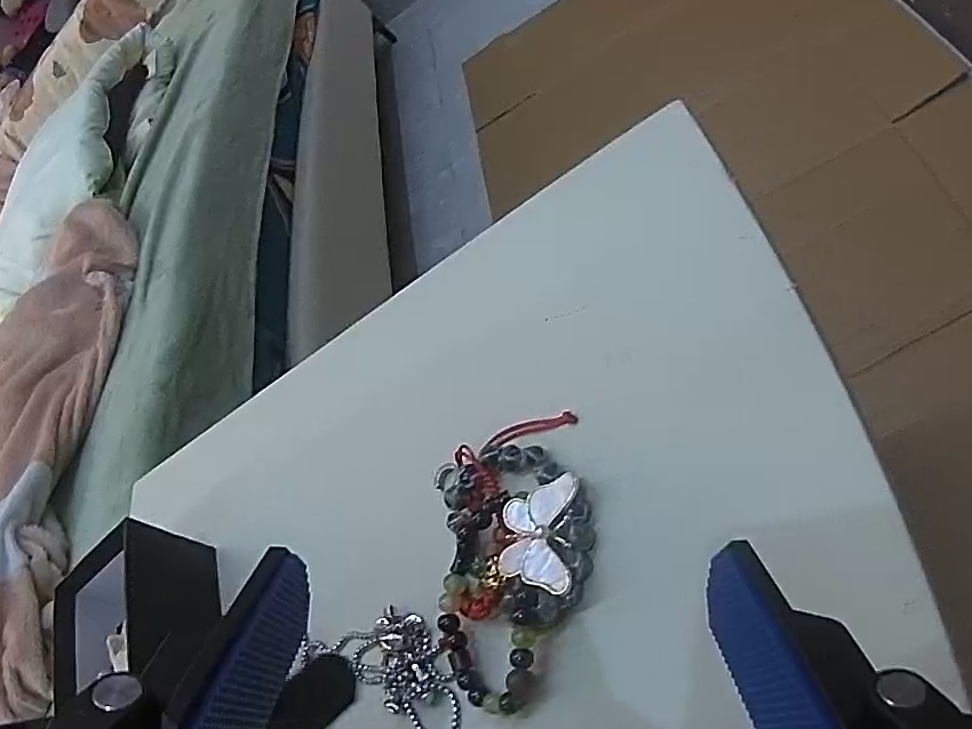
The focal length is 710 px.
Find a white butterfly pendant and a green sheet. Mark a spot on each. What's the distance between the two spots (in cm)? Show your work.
White butterfly pendant: at (533, 561), depth ≈ 23.0 cm
Green sheet: at (190, 200), depth ≈ 70.2 cm
Difference in the image plane ≈ 43.2 cm
Depth difference = 70.2 - 23.0 = 47.2 cm
Distance = sqrt(difference in the image plane^2 + depth difference^2) = sqrt(43.2^2 + 47.2^2) = 64.0 cm
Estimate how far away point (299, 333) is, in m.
0.752
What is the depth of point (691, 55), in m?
0.955
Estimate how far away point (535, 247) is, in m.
0.307
